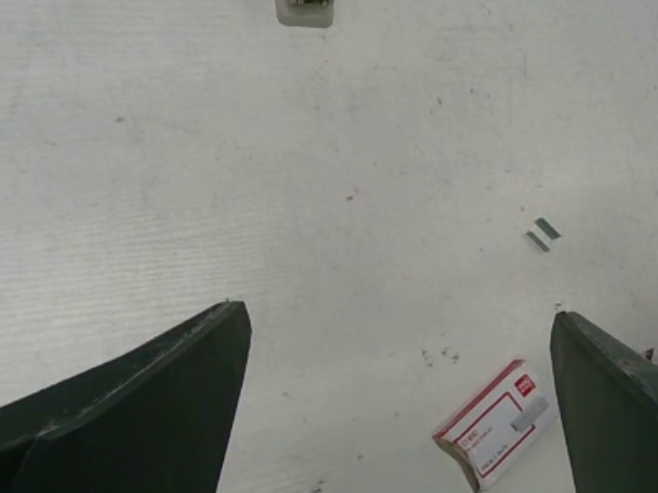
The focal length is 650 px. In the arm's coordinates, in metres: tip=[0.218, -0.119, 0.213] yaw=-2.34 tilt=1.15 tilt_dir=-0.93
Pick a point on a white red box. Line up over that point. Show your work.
White red box: at (492, 422)
Going straight down, the gripper lands at: (277, 364)
Gap right in the image ≈ 0.117 m
Gap up in the image ≈ -0.027 m
Image right, in the arm's axes = (cos(yaw), sin(yaw)) = (cos(-2.34), sin(-2.34)) = (-0.696, -0.718)
Image up, in the arm's axes = (-sin(yaw), cos(yaw)) = (0.718, -0.696)
Move = gap right * image right + gap up * image up = 0.117 * (-0.696, -0.718) + (-0.027) * (0.718, -0.696) = (-0.101, -0.065) m
Target = tip + move = (0.218, -0.119) + (-0.101, -0.065) = (0.117, -0.184) m
Distance to move = sqrt((-0.101)^2 + (-0.065)^2) = 0.120 m
Lined up to begin with (within 0.02 m)? 0.120 >= 0.02, so no
